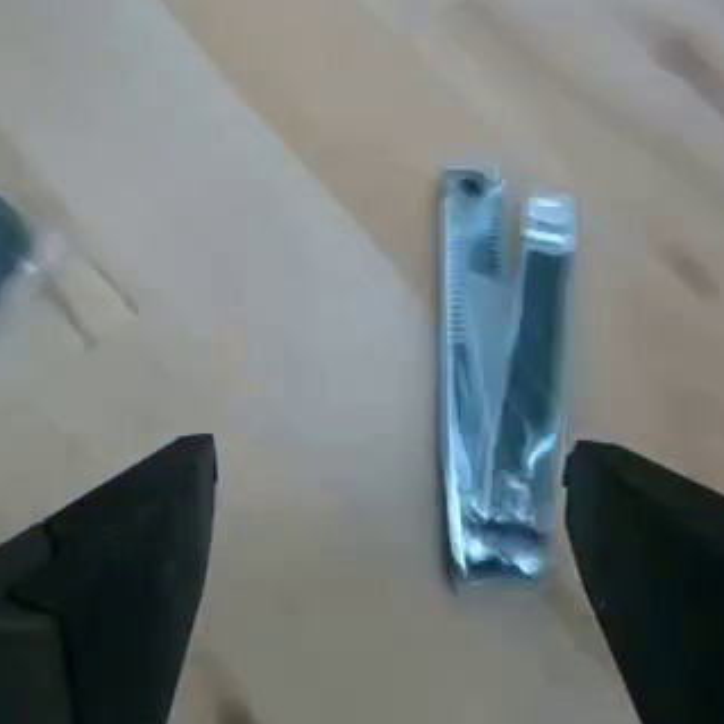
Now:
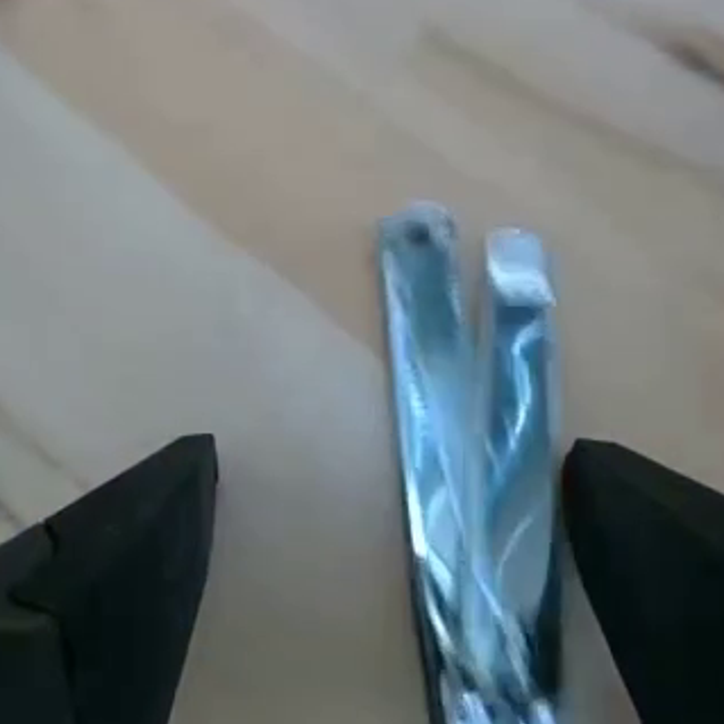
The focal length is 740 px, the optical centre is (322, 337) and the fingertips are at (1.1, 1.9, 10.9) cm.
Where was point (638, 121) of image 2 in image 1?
[622, 101]
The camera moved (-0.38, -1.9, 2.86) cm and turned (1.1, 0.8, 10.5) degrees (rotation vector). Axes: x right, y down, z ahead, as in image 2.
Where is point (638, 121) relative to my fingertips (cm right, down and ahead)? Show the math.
Same point in image 1: (622, 101)
Lens distortion: small
With the camera's turn undone = (622, 101) rotated by (-1.1, -0.8, -10.5) degrees = (562, 69)
Shift in x = 562 - 638 = -76 px
Pixels from centre = 562 - 322 = 240 px
Depth = (focal length * move right - pixels from centre * move ahead) / shift = (740 * (-0.38) - 240 * 2.86) / (-76) = (-281.2 - 686.4) / (-76) = -967.6 / (-76) = 12.7 cm
Right of the camera = (x - centre x) * depth / focal length = (638 - 322) * 12.7 / 740 = 5.4 cm
Down from the camera = (y - centre y) * depth / focal length = (121 - 337) * 12.7 / 740 = -3.7 cm
Offset = (right, down, depth) - fingertips = (5.4, -3.7, 12.7) - (1.1, 1.9, 10.9) = (4.3, -5.6, 1.8) cm
Would the fingertips close on that exact spot? no
